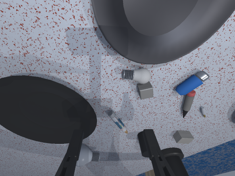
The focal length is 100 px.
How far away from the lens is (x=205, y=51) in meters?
0.179

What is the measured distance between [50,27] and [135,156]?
0.487 m

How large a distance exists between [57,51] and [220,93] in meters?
0.336

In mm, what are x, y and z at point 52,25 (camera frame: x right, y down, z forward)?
(-91, -88, 138)

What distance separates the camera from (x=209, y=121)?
11.90 inches

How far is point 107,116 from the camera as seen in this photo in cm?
26.4

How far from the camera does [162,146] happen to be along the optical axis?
38.1 cm

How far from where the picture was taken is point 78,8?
0.427 feet

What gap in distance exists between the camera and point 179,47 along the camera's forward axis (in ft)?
0.510

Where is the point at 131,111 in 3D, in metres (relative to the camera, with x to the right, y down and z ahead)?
(0.034, 0.059, 0.260)

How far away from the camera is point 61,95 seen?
205 mm

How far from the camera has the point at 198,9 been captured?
138 mm

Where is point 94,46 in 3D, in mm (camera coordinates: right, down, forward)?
(-37, -66, 159)

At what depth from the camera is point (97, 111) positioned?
25.1cm
